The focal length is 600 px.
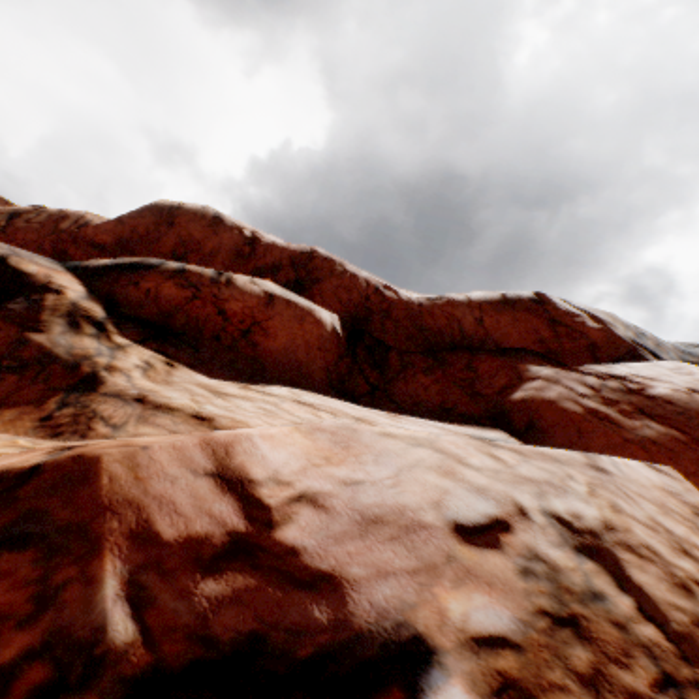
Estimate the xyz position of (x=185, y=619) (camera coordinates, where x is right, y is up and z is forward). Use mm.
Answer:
(-913, -1492, 3203)

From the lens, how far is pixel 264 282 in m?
16.7

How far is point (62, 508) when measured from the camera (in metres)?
3.71

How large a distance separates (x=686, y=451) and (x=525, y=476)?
10.5 m

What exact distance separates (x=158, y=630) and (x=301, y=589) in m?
0.90

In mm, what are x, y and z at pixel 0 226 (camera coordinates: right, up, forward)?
(-13107, 4581, 21684)

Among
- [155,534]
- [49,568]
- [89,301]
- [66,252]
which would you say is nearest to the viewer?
[49,568]

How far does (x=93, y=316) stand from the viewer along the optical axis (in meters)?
12.5

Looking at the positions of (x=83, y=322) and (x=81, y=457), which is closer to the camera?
(x=81, y=457)

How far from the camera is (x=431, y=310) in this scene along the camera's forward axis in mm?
18996

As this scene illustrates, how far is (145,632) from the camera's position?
3.05m

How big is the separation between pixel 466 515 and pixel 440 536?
0.44 m

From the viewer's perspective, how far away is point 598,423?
14.8 m

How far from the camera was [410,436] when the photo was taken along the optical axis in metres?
5.97

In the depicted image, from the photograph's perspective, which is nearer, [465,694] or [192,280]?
[465,694]

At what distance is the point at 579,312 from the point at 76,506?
1874 cm

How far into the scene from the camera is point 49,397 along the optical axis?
9.58 m

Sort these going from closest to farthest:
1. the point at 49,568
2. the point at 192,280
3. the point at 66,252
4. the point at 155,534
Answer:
the point at 49,568, the point at 155,534, the point at 192,280, the point at 66,252

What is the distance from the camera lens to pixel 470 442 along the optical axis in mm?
6169

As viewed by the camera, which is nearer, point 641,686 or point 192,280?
point 641,686

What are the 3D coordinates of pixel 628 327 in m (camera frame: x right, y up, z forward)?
(9.27, 0.67, 21.09)

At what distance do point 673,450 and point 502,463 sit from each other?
10.3 m

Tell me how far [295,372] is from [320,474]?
1060 cm
